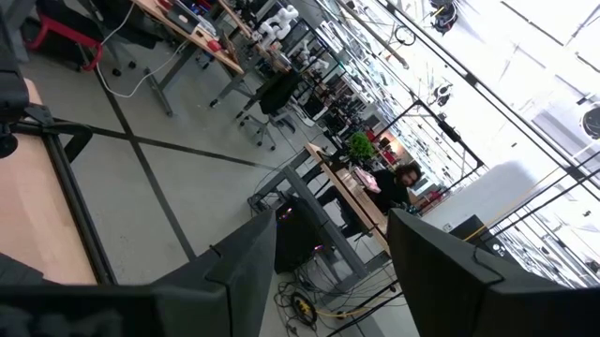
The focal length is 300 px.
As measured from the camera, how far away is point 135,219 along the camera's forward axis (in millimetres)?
1759

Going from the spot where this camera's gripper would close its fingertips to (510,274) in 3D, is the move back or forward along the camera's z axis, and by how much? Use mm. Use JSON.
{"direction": "back", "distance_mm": 49}

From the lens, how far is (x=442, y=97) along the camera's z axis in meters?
3.639

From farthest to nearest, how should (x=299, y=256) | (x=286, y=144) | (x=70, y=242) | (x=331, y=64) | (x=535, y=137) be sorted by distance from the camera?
1. (x=286, y=144)
2. (x=331, y=64)
3. (x=535, y=137)
4. (x=299, y=256)
5. (x=70, y=242)

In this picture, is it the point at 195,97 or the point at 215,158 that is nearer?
the point at 215,158

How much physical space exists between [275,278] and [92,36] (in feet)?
7.292

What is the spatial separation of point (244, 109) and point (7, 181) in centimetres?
388.7

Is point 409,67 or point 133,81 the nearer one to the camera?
point 133,81

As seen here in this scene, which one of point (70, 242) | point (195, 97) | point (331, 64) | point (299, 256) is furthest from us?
point (331, 64)

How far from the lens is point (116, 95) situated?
2449 mm

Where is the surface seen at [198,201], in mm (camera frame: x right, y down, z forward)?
(-797, 241, 2337)

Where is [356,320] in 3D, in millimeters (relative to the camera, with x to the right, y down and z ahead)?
(489, 1320, 2640)

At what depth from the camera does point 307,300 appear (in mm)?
2493

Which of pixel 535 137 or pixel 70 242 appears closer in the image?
pixel 70 242

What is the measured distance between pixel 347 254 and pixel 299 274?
46.7cm

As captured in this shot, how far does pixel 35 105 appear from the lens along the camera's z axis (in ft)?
2.050

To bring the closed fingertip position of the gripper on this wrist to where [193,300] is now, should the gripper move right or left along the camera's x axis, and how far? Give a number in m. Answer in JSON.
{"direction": "left", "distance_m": 0.027}

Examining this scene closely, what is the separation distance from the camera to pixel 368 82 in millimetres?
4170

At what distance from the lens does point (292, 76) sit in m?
3.897

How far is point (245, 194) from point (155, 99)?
125.9cm

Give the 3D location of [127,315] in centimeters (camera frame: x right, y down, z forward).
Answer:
(-2.1, 1.7, 3.5)

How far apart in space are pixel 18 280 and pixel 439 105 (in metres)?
3.985

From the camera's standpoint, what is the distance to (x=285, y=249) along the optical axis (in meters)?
2.519

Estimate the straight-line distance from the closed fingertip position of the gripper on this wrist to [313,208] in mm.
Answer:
2526

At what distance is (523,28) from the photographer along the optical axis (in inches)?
121.41

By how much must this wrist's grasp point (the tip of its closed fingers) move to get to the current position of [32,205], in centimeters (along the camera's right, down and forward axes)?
(-47.0, 4.1, 40.1)

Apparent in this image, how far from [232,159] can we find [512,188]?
9.769 feet
